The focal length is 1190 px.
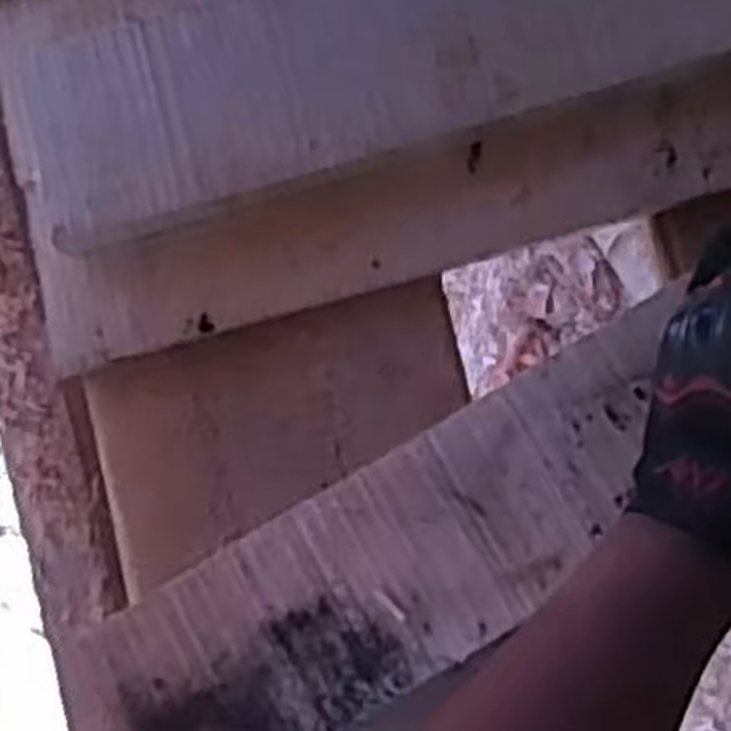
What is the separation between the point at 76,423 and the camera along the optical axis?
0.576 meters

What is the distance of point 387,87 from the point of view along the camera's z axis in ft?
1.683

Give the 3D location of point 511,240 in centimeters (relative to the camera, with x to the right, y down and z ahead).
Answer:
(6.4, -5.5, 51.8)

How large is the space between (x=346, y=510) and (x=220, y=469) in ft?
0.223

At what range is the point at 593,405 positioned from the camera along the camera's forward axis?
1.601ft

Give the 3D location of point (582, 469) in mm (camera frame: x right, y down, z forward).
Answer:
(90, 43, 487)

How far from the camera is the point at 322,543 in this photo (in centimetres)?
50.5

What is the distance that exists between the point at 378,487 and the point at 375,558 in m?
0.029

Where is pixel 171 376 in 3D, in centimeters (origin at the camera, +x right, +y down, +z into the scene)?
(-8.6, 0.5, 55.0)

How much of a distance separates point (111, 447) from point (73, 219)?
10.2 cm

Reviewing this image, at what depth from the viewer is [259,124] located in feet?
1.722

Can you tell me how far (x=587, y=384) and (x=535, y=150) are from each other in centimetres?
10.5

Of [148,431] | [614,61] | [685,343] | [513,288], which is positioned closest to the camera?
[685,343]

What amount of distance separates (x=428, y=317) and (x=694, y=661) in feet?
0.661

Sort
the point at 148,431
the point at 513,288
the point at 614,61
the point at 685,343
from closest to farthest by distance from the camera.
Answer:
1. the point at 685,343
2. the point at 614,61
3. the point at 148,431
4. the point at 513,288

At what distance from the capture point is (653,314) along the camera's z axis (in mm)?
483

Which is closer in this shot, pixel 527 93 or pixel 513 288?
pixel 527 93

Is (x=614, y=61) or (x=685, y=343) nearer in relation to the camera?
(x=685, y=343)

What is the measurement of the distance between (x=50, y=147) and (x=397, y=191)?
152mm

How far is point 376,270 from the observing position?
1.734 feet

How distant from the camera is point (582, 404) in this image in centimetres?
48.9

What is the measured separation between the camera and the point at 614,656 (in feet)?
1.266
